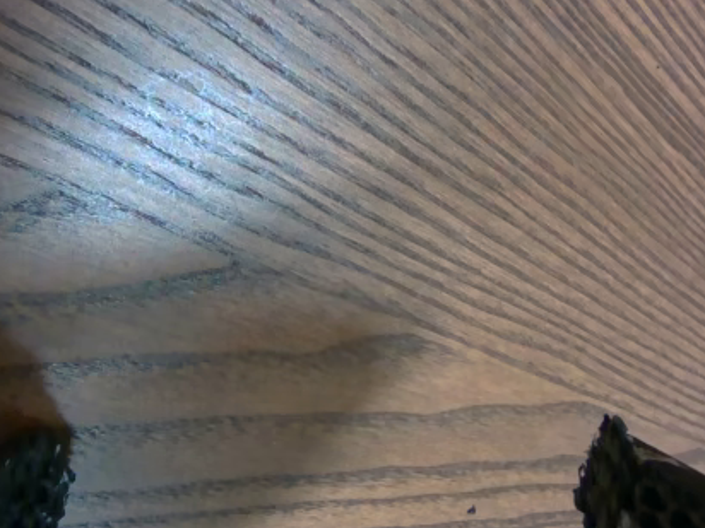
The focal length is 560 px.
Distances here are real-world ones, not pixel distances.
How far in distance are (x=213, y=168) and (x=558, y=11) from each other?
9.3 centimetres

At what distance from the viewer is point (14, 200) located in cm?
8.5

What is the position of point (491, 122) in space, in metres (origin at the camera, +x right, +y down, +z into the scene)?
(0.033, -0.034, 0.132)

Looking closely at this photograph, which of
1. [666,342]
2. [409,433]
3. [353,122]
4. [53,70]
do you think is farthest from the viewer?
[666,342]

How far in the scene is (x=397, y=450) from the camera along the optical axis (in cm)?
14.4

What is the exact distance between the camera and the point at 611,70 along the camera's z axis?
0.150 metres

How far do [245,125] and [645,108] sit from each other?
12.2 cm

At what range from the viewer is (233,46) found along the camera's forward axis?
96mm

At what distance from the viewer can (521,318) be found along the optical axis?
15.6cm

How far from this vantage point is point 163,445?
4.27 inches

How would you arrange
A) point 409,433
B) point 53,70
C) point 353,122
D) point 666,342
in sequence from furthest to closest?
1. point 666,342
2. point 409,433
3. point 353,122
4. point 53,70

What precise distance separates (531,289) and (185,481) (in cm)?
10.1

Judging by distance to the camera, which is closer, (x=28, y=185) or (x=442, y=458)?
(x=28, y=185)

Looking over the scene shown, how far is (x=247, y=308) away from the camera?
11.1cm

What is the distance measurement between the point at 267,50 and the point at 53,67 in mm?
36

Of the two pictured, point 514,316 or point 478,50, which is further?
point 514,316

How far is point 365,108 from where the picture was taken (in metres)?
0.114

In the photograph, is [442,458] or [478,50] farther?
[442,458]

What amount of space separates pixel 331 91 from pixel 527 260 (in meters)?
0.075

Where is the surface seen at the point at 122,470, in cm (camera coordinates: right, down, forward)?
(-4.4, 4.0, 10.5)

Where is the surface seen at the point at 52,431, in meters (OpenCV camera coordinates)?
(-0.053, 0.030, 0.096)

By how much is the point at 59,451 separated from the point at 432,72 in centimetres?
10.3

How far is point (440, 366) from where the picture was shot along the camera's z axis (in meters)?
0.144
